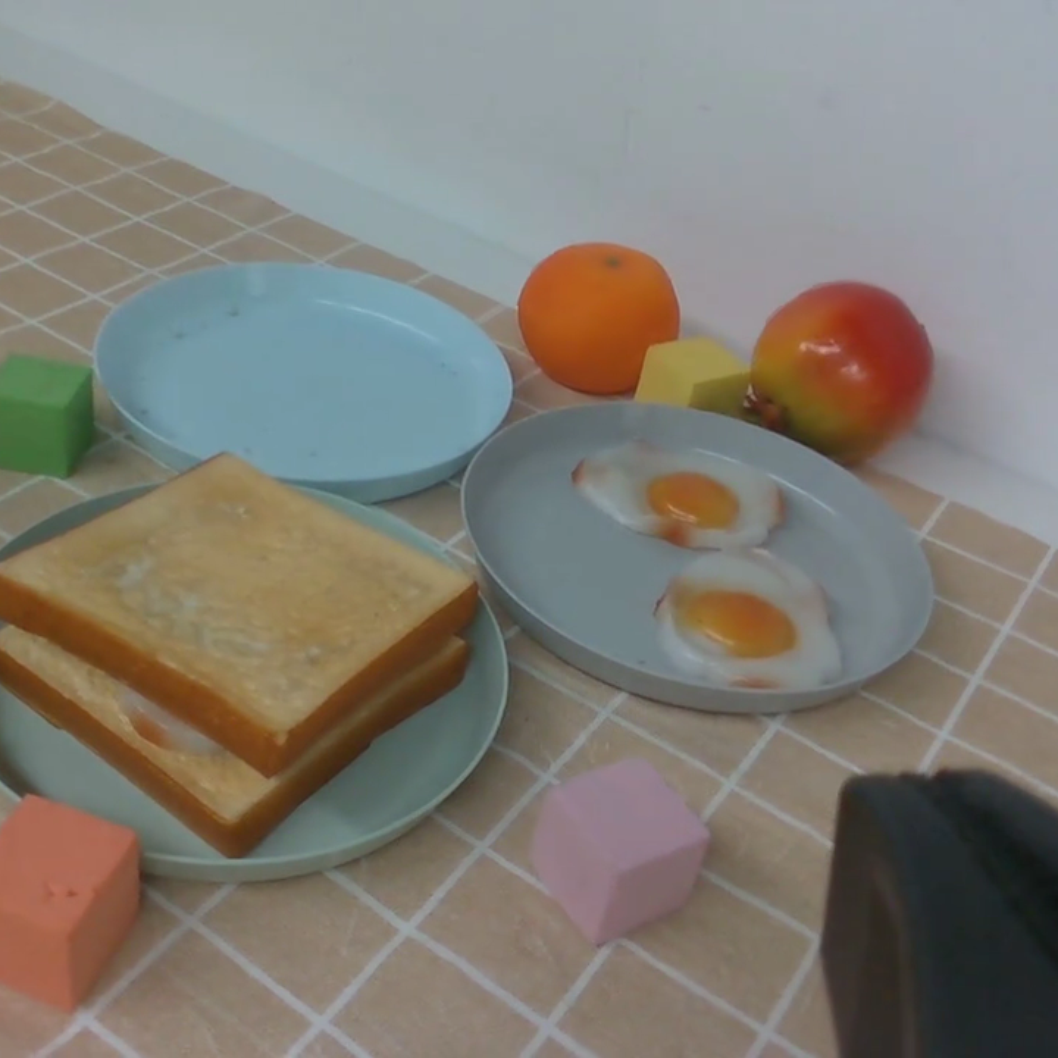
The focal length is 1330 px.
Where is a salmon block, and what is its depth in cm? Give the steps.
Pixel: (43, 894)
Opposite edges: (9, 986), (82, 812)
Apparent size = √((82 − 9)² + (986 − 812)²) = 189 px
True size ≈ 4.8 cm
Distance = focal length × true size ÷ apparent size = 1330 × 4.8 ÷ 189 = 33.8 cm
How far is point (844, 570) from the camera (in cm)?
54.4
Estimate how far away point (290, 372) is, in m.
0.622
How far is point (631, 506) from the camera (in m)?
0.558
